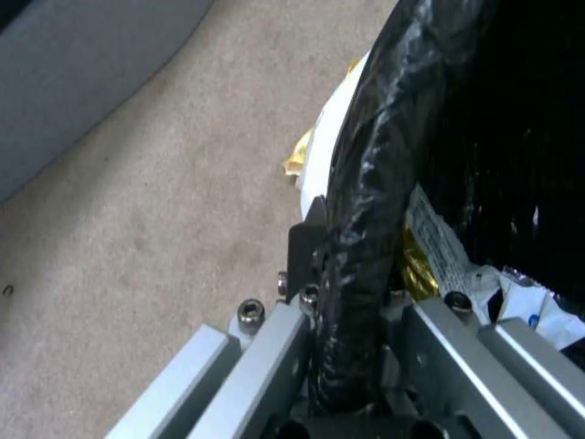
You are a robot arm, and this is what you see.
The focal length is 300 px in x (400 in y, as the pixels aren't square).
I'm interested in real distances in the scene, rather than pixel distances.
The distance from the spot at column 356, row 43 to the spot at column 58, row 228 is 601 mm.
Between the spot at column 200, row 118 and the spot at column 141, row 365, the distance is 333 mm.
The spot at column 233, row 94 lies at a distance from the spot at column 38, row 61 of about 302 mm.
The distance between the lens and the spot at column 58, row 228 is 514 mm.
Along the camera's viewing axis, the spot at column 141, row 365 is 425 mm out.
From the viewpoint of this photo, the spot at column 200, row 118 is 560 mm away.
